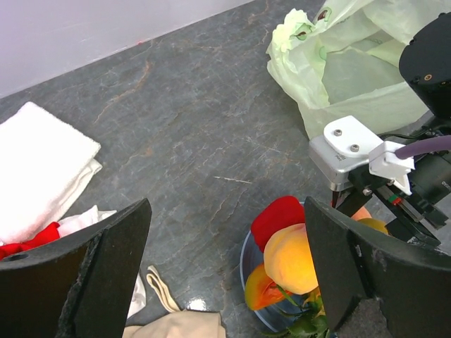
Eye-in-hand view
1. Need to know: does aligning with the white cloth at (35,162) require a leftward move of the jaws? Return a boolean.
True
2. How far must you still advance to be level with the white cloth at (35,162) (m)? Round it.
0.22 metres.
